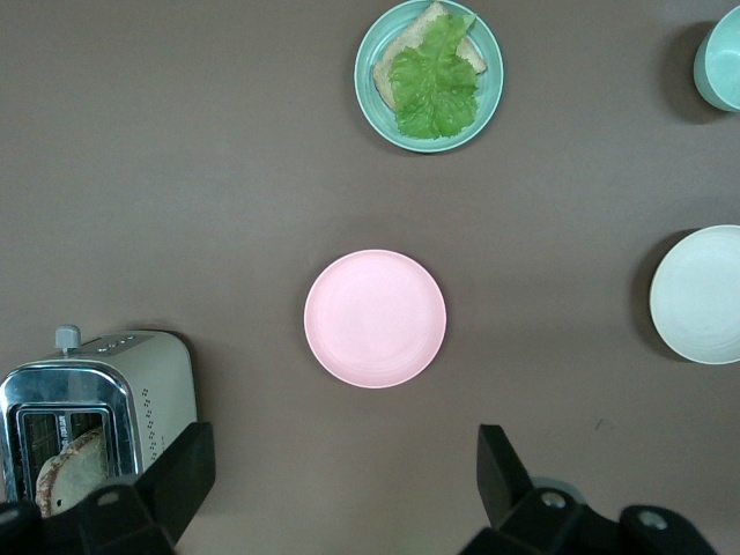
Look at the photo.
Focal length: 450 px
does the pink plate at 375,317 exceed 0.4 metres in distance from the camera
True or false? True.
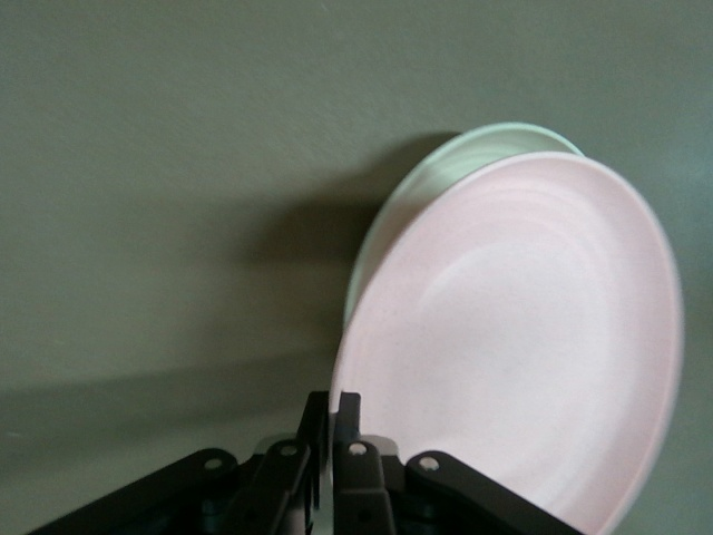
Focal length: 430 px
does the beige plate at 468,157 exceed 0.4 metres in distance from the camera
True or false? False.
